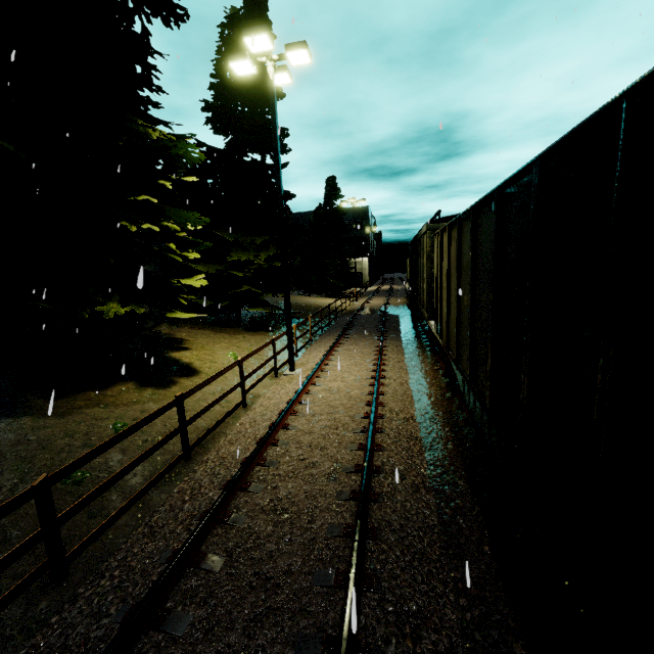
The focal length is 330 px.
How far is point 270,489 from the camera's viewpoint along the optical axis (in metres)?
5.30

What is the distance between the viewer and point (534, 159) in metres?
2.80

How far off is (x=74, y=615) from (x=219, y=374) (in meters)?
4.67

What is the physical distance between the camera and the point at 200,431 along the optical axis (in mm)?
7367

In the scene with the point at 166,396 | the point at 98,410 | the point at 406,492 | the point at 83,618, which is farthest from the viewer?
the point at 166,396

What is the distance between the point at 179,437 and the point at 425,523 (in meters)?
5.11

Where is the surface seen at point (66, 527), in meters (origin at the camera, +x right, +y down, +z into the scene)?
(-3.60, 2.78, 4.53)

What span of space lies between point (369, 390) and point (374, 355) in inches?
150

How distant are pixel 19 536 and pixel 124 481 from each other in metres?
1.38

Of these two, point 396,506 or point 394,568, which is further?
point 396,506

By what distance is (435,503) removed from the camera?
496cm

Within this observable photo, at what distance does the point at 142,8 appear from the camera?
29.3 feet

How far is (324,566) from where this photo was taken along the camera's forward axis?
3885 millimetres

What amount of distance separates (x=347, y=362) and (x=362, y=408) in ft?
13.7

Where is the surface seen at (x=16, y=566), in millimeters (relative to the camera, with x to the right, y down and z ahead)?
(-3738, 2888, 3941)

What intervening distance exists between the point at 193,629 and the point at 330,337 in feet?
45.7

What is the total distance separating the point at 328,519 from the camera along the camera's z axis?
461 cm

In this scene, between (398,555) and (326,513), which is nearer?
(398,555)

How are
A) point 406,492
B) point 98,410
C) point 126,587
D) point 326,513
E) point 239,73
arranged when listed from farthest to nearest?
point 239,73, point 98,410, point 406,492, point 326,513, point 126,587

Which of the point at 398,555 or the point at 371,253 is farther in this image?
the point at 371,253

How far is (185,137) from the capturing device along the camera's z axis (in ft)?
33.4

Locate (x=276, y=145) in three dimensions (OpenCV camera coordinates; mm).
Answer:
(-1583, -5677, 10234)

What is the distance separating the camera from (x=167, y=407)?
19.5 feet
